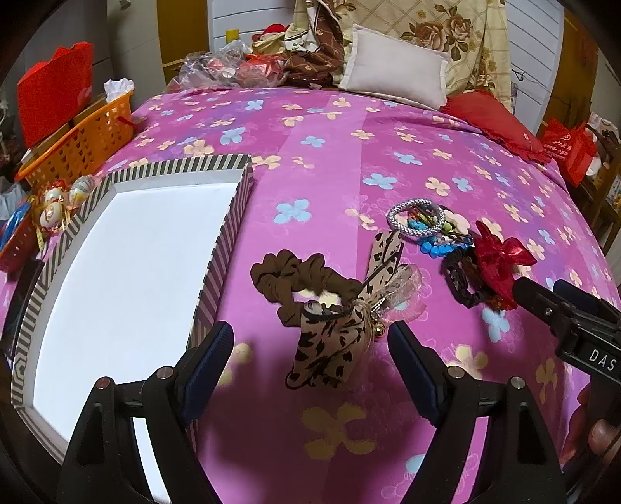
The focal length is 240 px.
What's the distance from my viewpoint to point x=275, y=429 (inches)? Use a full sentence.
Point x=275, y=429 is at a depth of 5 in.
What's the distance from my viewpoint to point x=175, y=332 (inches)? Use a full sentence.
Point x=175, y=332 is at a depth of 6 in.
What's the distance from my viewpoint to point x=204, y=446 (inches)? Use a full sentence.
Point x=204, y=446 is at a depth of 4 in.
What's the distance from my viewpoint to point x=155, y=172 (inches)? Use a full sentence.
Point x=155, y=172 is at a depth of 9 in.
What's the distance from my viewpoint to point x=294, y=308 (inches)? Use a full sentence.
Point x=294, y=308 is at a depth of 6 in.
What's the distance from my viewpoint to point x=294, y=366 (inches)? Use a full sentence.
Point x=294, y=366 is at a depth of 4 in.
